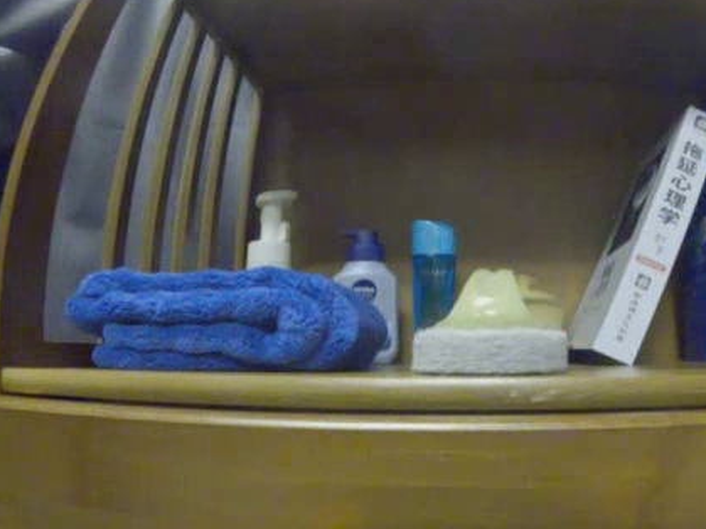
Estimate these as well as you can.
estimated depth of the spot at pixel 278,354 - 29 cm
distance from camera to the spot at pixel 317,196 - 63 cm
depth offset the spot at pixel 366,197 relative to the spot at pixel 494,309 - 37 cm
